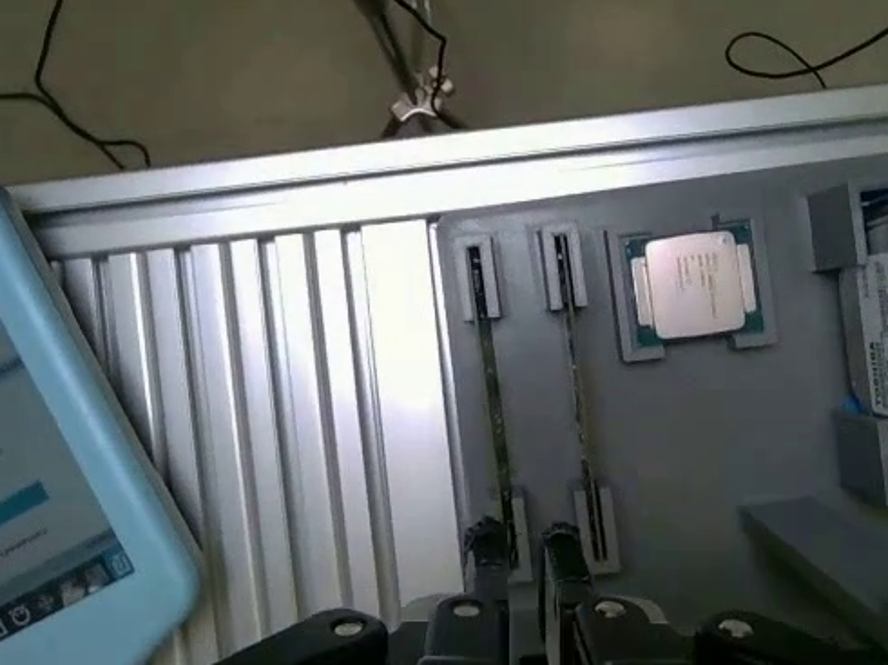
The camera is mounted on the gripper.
Query: how wide would u say the square silver processor chip is
(A) 1.9 inches (B) 4.1 inches
Result: (A)
